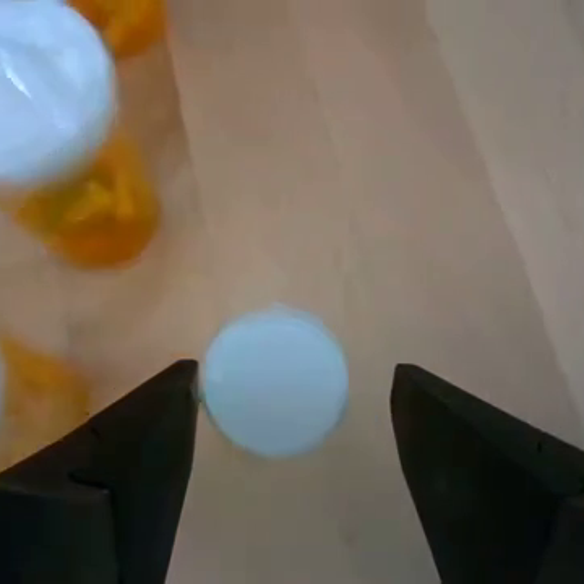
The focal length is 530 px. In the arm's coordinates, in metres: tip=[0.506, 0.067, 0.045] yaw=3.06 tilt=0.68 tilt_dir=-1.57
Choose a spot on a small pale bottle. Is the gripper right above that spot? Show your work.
Small pale bottle: at (278, 382)
Where the gripper would land: (298, 388)
Error right in the image ≈ -0.004 m
Error up in the image ≈ -0.002 m
Image right, in the arm's axes = (cos(yaw), sin(yaw)) = (cos(3.06), sin(3.06)) = (-0.997, 0.082)
Image up, in the arm's axes = (-sin(yaw), cos(yaw)) = (-0.082, -0.997)
Move = error right × image right + error up × image up = -0.004 × (-0.997, 0.082) + (-0.002) × (-0.082, -0.997) = (0.004, 0.002) m
Goal = tip + move = (0.506, 0.067) + (0.004, 0.002) = (0.510, 0.069) m
Distance to move = √(0.004² + 0.002²) = 0.004 m
Lined up (within 0.02 m)? 0.004 < 0.02, so yes
